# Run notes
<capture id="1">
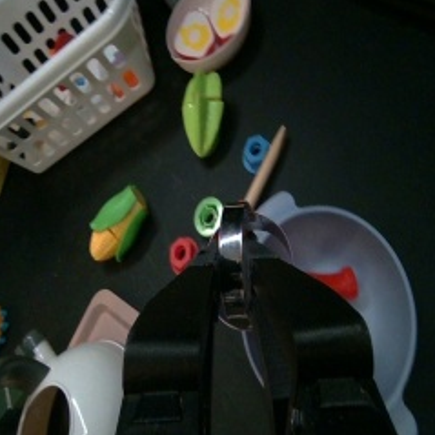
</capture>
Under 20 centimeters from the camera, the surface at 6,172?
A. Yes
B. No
B
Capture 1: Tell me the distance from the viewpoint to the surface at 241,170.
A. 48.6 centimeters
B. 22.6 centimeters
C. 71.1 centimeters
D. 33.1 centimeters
D
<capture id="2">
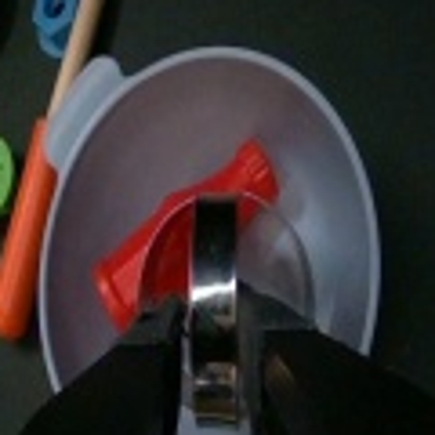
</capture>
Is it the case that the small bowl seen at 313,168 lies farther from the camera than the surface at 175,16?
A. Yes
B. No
B
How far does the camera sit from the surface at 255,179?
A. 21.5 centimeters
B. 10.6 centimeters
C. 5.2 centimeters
A
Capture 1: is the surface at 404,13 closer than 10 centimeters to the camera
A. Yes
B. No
B
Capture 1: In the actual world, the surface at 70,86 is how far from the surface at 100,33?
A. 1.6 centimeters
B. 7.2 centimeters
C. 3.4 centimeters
B
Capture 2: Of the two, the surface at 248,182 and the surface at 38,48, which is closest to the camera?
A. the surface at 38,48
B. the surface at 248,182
B
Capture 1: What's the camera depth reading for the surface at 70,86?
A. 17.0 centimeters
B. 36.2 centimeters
B
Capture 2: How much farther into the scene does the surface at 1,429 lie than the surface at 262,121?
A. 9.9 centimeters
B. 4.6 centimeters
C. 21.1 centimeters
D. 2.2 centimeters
B
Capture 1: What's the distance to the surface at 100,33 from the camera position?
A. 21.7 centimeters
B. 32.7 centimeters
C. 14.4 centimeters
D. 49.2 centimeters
B
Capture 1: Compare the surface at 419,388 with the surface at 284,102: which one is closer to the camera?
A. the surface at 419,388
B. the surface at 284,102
A
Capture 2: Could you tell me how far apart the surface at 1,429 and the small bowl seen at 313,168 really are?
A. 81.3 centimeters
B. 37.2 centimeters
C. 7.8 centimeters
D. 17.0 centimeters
D
